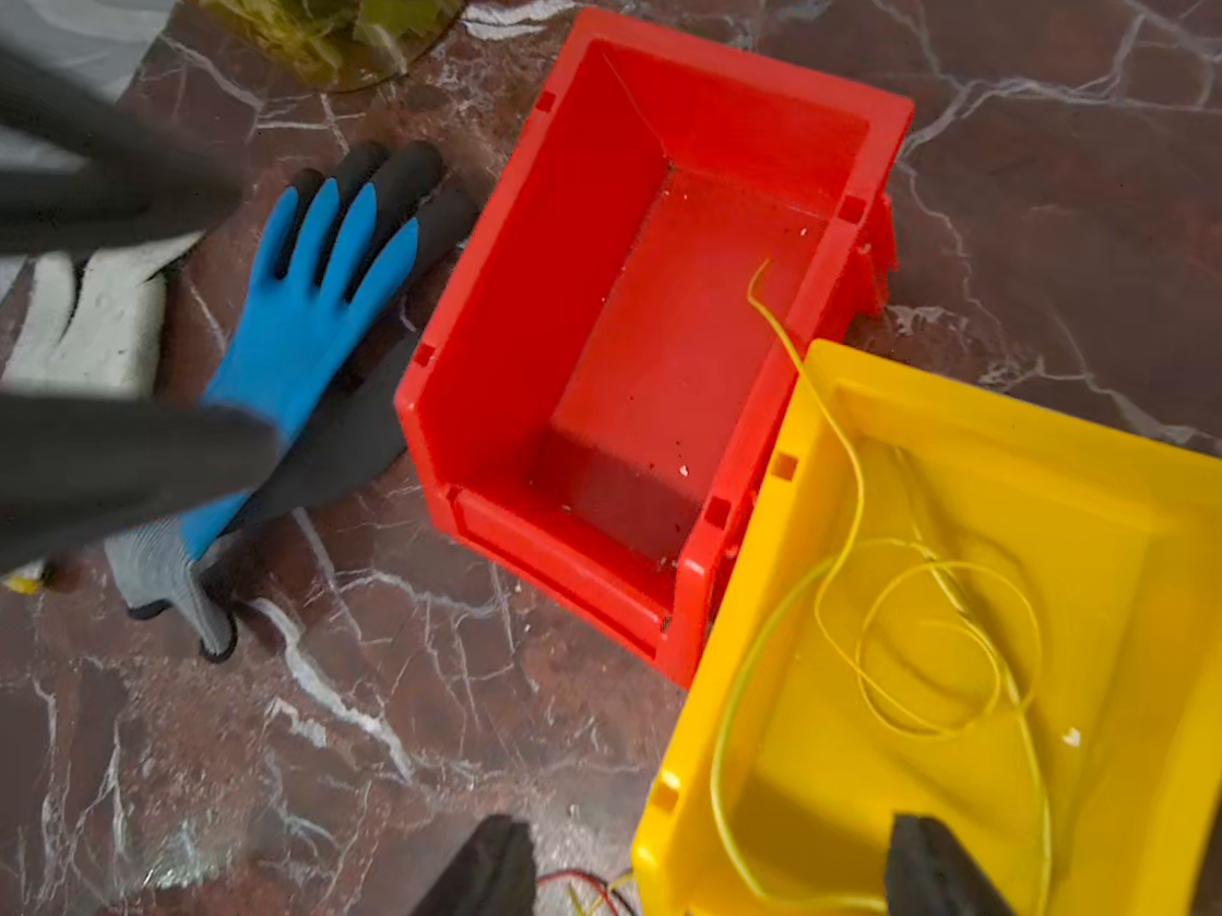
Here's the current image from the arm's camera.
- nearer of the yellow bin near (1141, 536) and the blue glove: yellow bin
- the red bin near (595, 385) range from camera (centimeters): 30.8
